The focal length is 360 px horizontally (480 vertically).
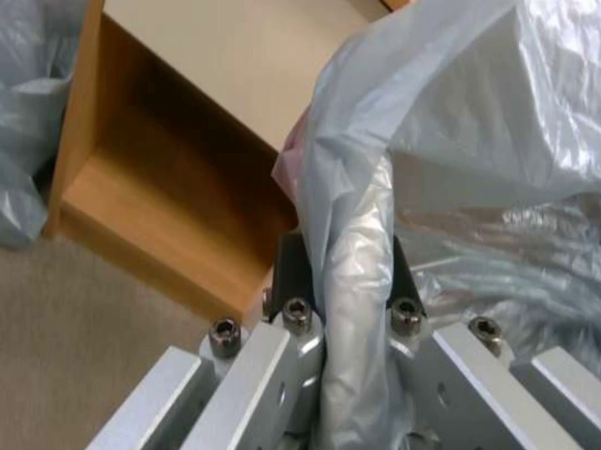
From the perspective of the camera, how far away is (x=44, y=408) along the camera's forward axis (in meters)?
0.391

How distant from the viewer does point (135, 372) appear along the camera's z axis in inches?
18.15

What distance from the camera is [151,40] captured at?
1.064ft

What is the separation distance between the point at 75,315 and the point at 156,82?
33.7 cm

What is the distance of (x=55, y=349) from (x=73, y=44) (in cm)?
27.0

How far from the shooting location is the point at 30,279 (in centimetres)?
43.6

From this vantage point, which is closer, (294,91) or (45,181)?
(294,91)

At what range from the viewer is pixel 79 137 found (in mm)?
407

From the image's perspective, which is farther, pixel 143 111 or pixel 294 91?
pixel 143 111

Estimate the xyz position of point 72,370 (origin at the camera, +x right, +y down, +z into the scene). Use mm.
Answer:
(-267, 128, 421)

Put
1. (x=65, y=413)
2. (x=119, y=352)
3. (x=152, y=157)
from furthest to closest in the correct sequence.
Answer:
(x=152, y=157) > (x=119, y=352) > (x=65, y=413)

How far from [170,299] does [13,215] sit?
8.05 inches

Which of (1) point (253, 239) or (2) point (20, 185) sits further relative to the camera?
(1) point (253, 239)

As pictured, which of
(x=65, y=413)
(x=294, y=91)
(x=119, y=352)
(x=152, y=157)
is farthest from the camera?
(x=152, y=157)

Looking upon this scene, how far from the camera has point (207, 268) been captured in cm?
52.0

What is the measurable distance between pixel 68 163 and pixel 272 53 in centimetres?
26.3

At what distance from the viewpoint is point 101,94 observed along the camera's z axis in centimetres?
42.0

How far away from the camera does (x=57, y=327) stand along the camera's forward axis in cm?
43.0

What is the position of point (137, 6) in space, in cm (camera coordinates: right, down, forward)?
(-14.1, -14.3, 31.0)

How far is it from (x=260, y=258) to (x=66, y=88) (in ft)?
1.041

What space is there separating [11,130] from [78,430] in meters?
0.259

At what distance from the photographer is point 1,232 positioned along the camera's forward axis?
0.407 meters

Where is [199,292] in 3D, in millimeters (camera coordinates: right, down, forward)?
(-140, 71, 507)
